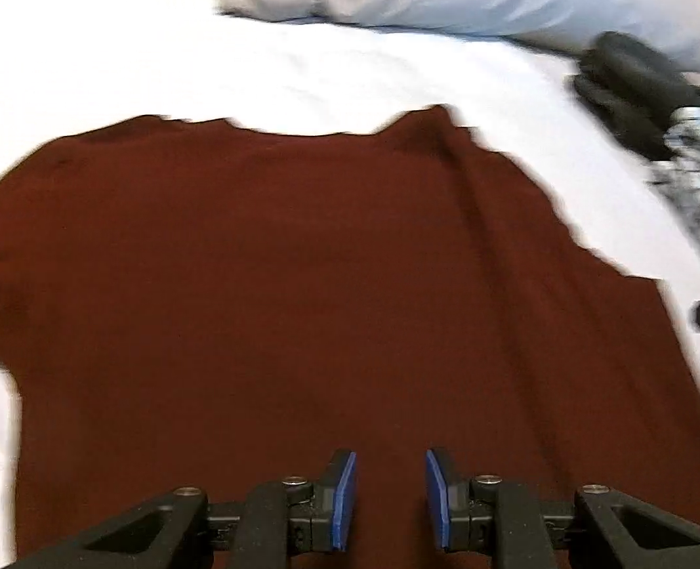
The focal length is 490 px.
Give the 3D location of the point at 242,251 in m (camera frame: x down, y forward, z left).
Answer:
(-0.019, 0.261, 0.058)

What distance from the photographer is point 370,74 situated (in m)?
0.492

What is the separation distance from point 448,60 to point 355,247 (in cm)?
41.4

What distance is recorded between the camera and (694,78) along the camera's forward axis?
632 millimetres

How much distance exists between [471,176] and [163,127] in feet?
0.737

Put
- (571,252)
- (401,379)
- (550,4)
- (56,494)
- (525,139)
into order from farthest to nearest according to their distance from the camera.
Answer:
(550,4), (525,139), (571,252), (401,379), (56,494)

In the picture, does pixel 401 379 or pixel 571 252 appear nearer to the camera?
pixel 401 379

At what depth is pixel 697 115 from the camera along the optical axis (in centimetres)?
38.6

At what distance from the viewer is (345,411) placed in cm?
20.8

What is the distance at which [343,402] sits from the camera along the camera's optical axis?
210 mm

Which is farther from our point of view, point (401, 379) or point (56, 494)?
point (401, 379)

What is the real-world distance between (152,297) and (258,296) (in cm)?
5.3

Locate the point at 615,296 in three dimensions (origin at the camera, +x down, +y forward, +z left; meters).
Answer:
(0.004, 0.278, -0.167)

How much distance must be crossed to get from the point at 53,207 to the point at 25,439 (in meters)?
0.156

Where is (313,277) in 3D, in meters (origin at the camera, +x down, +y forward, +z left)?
(-0.004, 0.258, 0.019)

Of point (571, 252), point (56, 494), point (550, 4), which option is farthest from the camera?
point (550, 4)

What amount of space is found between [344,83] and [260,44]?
0.464 feet

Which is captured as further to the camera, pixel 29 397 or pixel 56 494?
pixel 29 397

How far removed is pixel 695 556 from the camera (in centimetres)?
5.3

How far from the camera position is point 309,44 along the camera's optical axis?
539 millimetres

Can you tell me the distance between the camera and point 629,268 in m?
0.327

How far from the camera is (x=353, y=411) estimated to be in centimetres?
20.8

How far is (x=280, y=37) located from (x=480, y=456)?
1.749 feet
